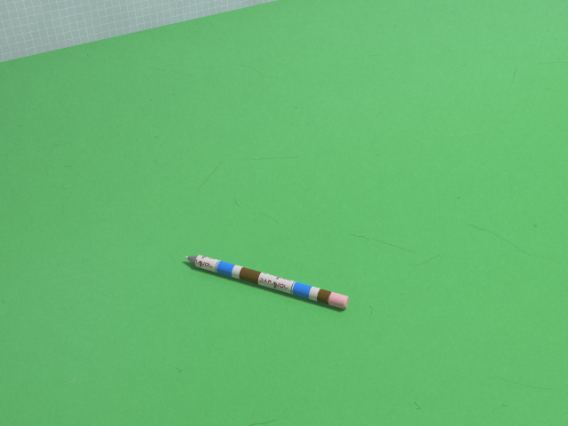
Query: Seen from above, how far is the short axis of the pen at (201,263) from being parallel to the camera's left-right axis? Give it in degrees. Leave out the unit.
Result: 65
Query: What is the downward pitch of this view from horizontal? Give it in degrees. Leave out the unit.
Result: 36
